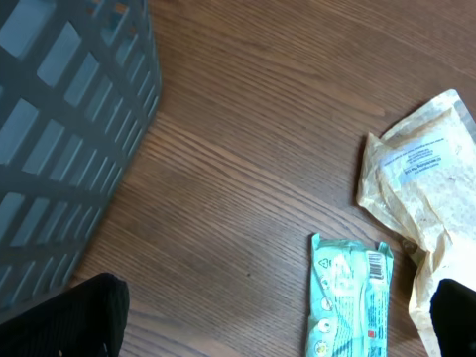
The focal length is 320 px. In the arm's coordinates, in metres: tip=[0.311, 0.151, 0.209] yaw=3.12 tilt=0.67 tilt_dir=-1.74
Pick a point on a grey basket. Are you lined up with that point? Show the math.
Grey basket: at (59, 69)
Going straight down, the gripper lands at: (247, 260)
Gap right in the picture ≈ -0.091 m
Gap up in the picture ≈ 0.088 m
Picture right, in the arm's axes = (cos(yaw), sin(yaw)) = (cos(3.12), sin(3.12)) = (-1.000, 0.022)
Picture up, in the arm's axes = (-sin(yaw), cos(yaw)) = (-0.022, -1.000)
Move = gap right × picture right + gap up × picture up = -0.091 × (-1.000, 0.022) + 0.088 × (-0.022, -1.000) = (0.089, -0.090) m
New position = tip + move = (0.311, 0.151) + (0.089, -0.090) = (0.400, 0.061) m
Distance to move = √(0.089² + (-0.090)²) = 0.127 m
Lined up (within 0.02 m)? 0.127 ≥ 0.02, so no
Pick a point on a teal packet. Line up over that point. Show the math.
Teal packet: at (350, 274)
Going straight down, the gripper lands at: (247, 260)
Gap right in the picture ≈ 0.093 m
Gap up in the picture ≈ -0.011 m
Picture right, in the arm's axes = (cos(yaw), sin(yaw)) = (cos(3.12), sin(3.12)) = (-1.000, 0.022)
Picture up, in the arm's axes = (-sin(yaw), cos(yaw)) = (-0.022, -1.000)
Move = gap right × picture right + gap up × picture up = 0.093 × (-1.000, 0.022) + (-0.011) × (-0.022, -1.000) = (-0.093, 0.013) m
New position = tip + move = (0.311, 0.151) + (-0.093, 0.013) = (0.218, 0.164) m
Distance to move = √((-0.093)² + 0.013²) = 0.094 m
Lined up before moving (within 0.02 m)? 0.094 ≥ 0.02, so no
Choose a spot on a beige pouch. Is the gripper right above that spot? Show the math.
Beige pouch: at (438, 189)
Going straight down, the gripper lands at: (247, 260)
Gap right in the picture ≈ 0.169 m
Gap up in the picture ≈ 0.065 m
Picture right, in the arm's axes = (cos(yaw), sin(yaw)) = (cos(3.12), sin(3.12)) = (-1.000, 0.022)
Picture up, in the arm's axes = (-sin(yaw), cos(yaw)) = (-0.022, -1.000)
Move = gap right × picture right + gap up × picture up = 0.169 × (-1.000, 0.022) + 0.065 × (-0.022, -1.000) = (-0.170, -0.061) m
New position = tip + move = (0.311, 0.151) + (-0.170, -0.061) = (0.141, 0.090) m
Distance to move = √((-0.170)² + (-0.061)²) = 0.181 m
Lined up (within 0.02 m)? 0.181 ≥ 0.02, so no
